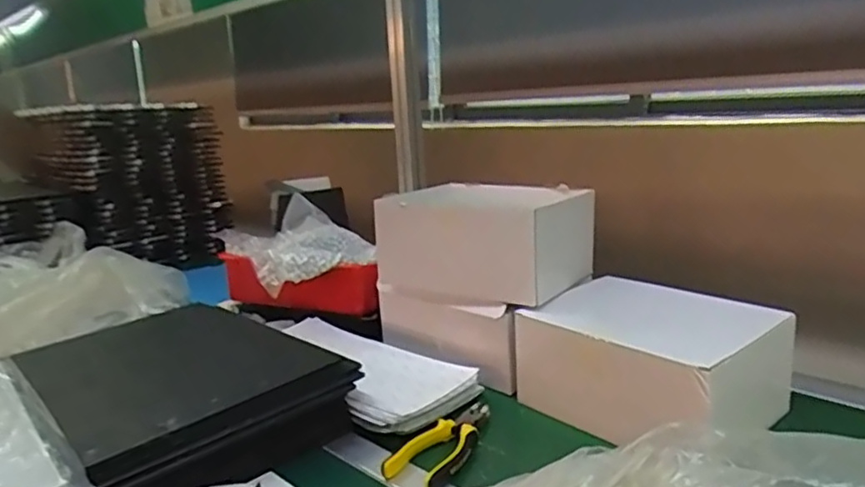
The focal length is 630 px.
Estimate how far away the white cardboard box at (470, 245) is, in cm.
87.3
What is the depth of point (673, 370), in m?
0.663
